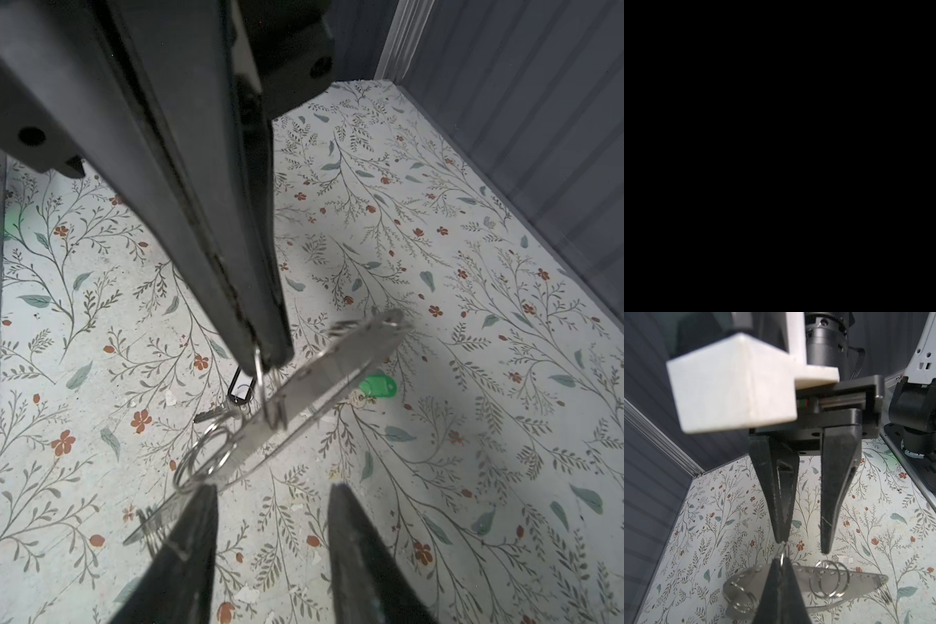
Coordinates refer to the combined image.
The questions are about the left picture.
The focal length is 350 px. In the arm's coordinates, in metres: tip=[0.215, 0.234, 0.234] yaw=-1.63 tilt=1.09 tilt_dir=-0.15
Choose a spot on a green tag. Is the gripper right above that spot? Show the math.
Green tag: pixel (377, 386)
Spot straight below the gripper: (226, 547)
Offset right in the picture ≈ 0.147 m
Offset up in the picture ≈ 0.131 m
Picture right, in the arm's axes = (cos(yaw), sin(yaw)) = (cos(-1.63), sin(-1.63)) = (-0.059, -0.998)
Picture up, in the arm's axes = (-sin(yaw), cos(yaw)) = (0.998, -0.059)
Move = offset right × picture right + offset up × picture up = 0.147 × (-0.059, -0.998) + 0.131 × (0.998, -0.059) = (0.122, -0.154) m
Goal = tip + move = (0.215, 0.234) + (0.122, -0.154) = (0.337, 0.080) m
Length of the move = √(0.122² + (-0.154)²) = 0.196 m
Lined up (within 0.02 m)? 0.196 ≥ 0.02, so no
